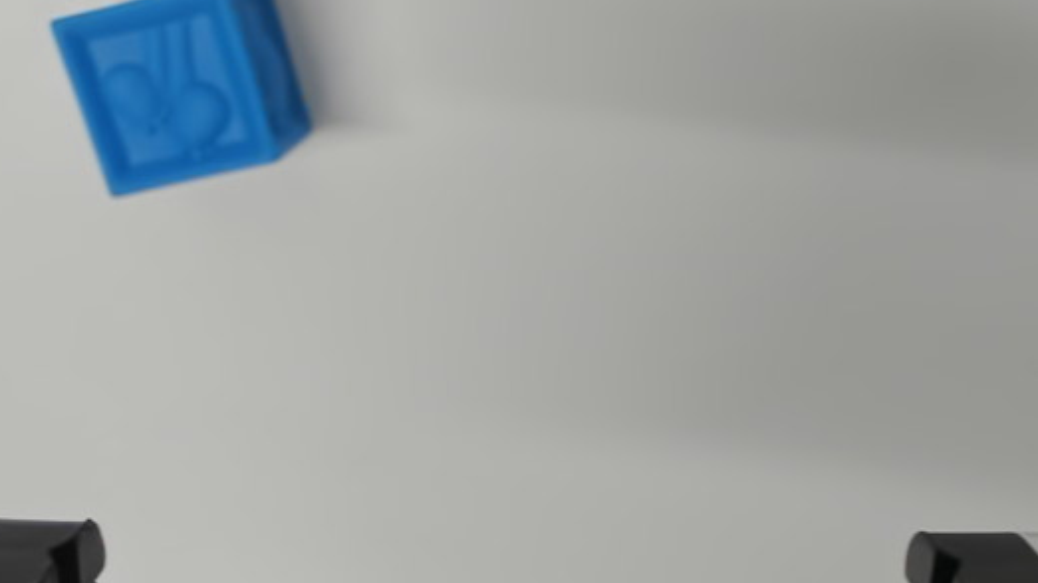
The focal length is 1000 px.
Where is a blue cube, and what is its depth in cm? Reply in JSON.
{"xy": [185, 82], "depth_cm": 30.3}
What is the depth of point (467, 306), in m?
0.374
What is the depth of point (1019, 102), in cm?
34.7
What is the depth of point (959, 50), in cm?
34.2
